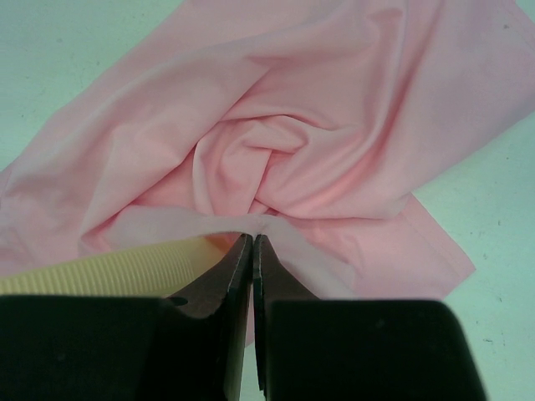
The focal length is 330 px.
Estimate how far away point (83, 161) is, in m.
0.27
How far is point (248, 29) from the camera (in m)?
0.29
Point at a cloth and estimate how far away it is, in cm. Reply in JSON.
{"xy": [290, 121], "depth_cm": 26.7}
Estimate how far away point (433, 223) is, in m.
0.28
